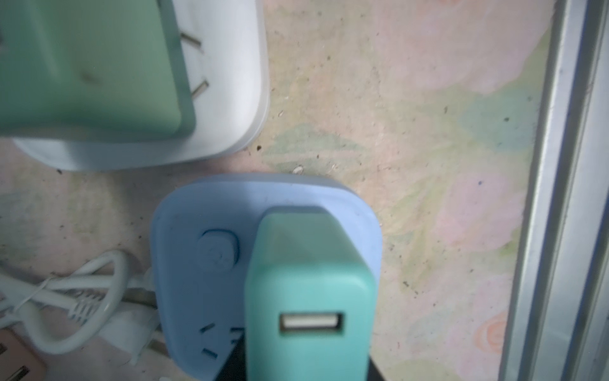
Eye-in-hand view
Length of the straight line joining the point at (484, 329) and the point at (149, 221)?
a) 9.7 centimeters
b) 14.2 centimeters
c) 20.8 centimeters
c)
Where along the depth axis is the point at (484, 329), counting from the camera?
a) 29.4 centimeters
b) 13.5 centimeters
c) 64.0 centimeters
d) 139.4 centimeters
b)
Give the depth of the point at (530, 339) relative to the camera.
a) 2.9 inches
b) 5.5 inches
b)
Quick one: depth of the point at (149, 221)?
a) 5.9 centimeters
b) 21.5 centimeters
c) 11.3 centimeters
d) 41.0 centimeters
c)
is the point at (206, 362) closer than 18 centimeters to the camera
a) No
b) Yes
b)
